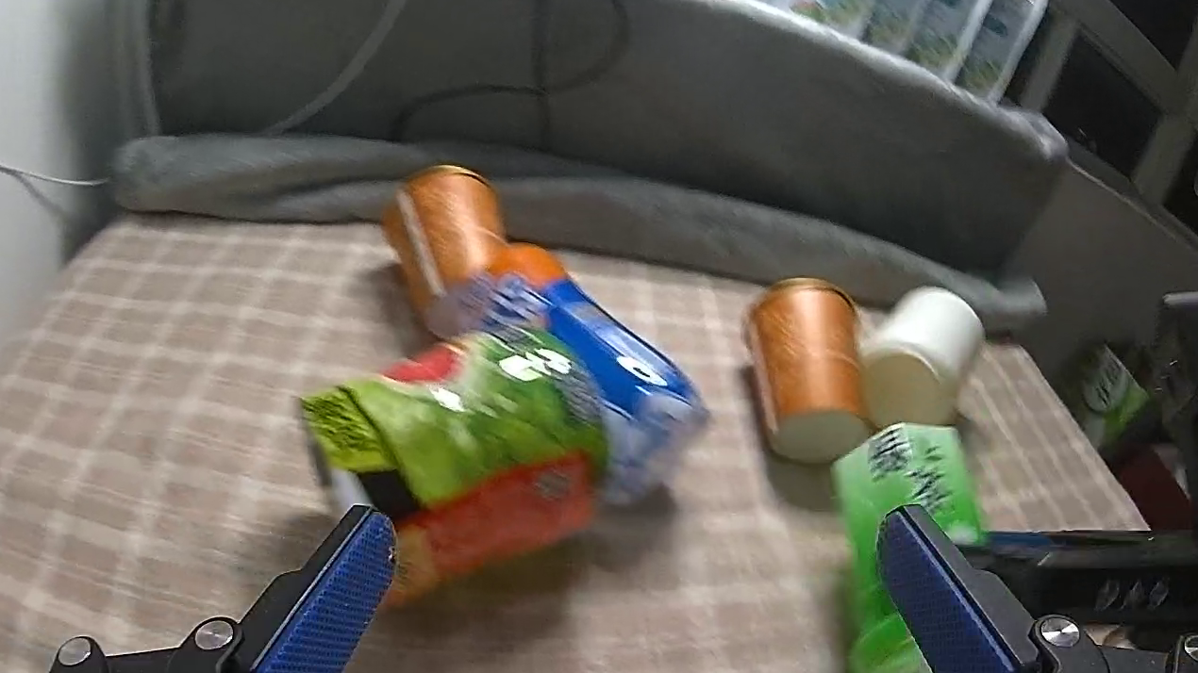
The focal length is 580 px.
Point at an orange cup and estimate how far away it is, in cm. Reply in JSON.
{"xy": [803, 321], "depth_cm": 30.3}
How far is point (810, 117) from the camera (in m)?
0.409
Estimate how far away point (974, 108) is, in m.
0.412
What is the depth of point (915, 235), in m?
0.489
